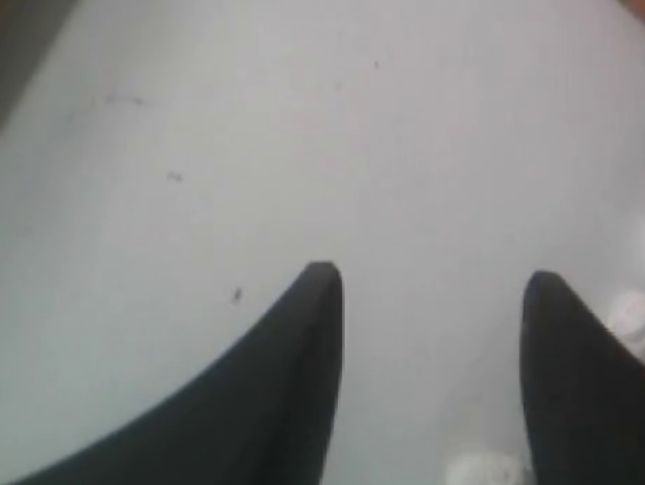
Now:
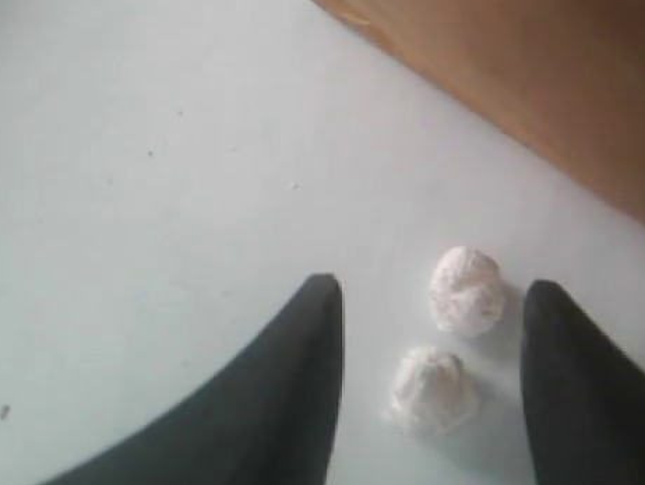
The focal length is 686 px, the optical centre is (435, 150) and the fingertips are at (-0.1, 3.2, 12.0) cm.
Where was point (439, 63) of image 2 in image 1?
out of view
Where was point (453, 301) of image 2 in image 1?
out of view
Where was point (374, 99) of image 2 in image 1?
[600, 43]
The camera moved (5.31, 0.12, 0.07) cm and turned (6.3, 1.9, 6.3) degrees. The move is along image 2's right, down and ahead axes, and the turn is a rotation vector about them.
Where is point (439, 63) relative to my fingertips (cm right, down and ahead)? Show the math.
Match in image 1: out of view, so can't triangulate
Depth by eye: about 16.9 cm
Right of the camera = (x - centre x) * depth / focal length = (439 - 435) * 16.9 / 686 = 0.1 cm
Down from the camera = (y - centre y) * depth / focal length = (63 - 150) * 16.9 / 686 = -2.1 cm
From the fingertips = (right, down, depth) - fingertips = (0.1, -2.1, 16.9) - (-0.1, 3.2, 12.0) = (0.2, -5.3, 4.9) cm
Between the fingers? no
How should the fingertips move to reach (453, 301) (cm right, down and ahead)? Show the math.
Match in image 1: out of view, so can't triangulate
Depth by eye: about 17.2 cm
Right of the camera = (x - centre x) * depth / focal length = (453 - 435) * 17.2 / 686 = 0.5 cm
Down from the camera = (y - centre y) * depth / focal length = (301 - 150) * 17.2 / 686 = 3.8 cm
From the fingertips = (right, down, depth) - fingertips = (0.5, 3.8, 17.2) - (-0.1, 3.2, 12.0) = (0.6, 0.6, 5.2) cm
Between the fingers? no
